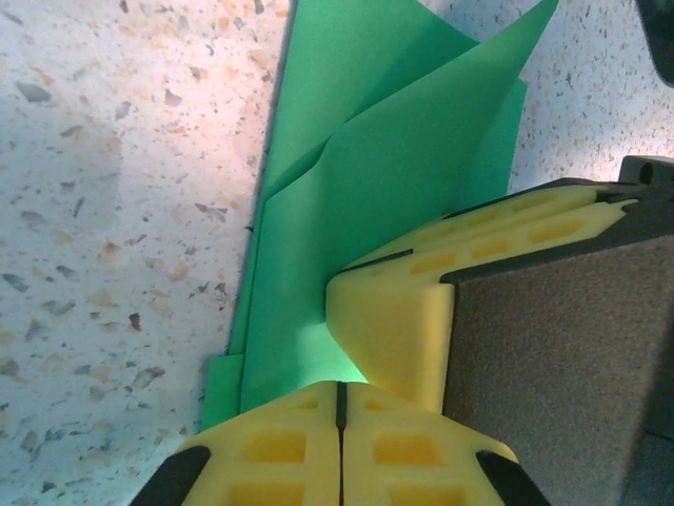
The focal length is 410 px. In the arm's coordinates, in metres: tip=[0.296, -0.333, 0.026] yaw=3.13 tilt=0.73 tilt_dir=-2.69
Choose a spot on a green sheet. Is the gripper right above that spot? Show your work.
Green sheet: at (398, 111)
Going straight down, the gripper lands at: (309, 380)
Error right in the image ≈ 0.026 m
Error up in the image ≈ 0.067 m
Image right, in the arm's axes = (cos(yaw), sin(yaw)) = (cos(3.13), sin(3.13)) = (-1.000, 0.012)
Image up, in the arm's axes = (-sin(yaw), cos(yaw)) = (-0.012, -1.000)
Move = error right * image right + error up * image up = 0.026 * (-1.000, 0.012) + 0.067 * (-0.012, -1.000) = (-0.027, -0.067) m
Goal = tip + move = (0.296, -0.333) + (-0.027, -0.067) = (0.269, -0.400) m
Length of the move = sqrt((-0.027)^2 + (-0.067)^2) = 0.072 m
Lined up (within 0.02 m)? 0.072 >= 0.02, so no
